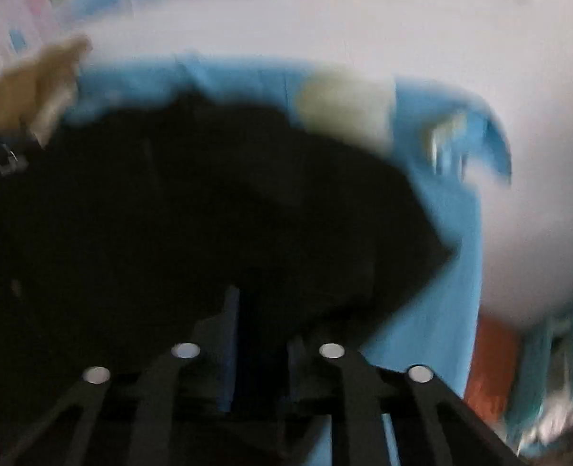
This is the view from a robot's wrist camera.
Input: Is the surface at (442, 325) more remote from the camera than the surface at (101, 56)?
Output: no
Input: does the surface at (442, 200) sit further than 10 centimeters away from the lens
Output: yes
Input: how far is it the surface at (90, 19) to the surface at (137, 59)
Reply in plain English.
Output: Somewhere around 13.3 centimeters.
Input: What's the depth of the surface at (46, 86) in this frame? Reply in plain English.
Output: It's about 29.5 centimeters away.
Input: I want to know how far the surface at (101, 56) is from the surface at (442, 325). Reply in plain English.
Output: That's roughly 60.2 centimeters.
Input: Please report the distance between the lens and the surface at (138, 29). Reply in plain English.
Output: Close to 31.9 centimeters.
